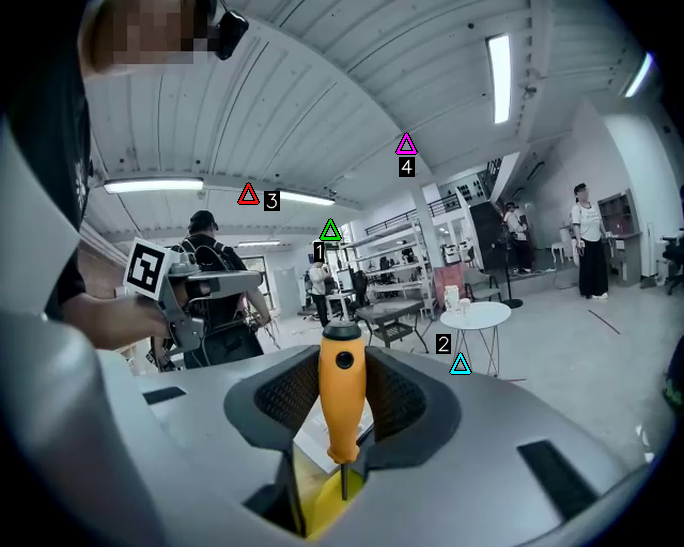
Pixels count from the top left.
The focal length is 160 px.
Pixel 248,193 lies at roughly 8.7 ft from the camera.
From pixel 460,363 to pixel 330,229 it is 15.8 ft.
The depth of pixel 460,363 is 4.5 ft.
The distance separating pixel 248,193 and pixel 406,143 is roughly 9.2 ft.
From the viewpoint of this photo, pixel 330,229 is 17.3 ft away.
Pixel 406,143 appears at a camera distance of 6.1 ft.
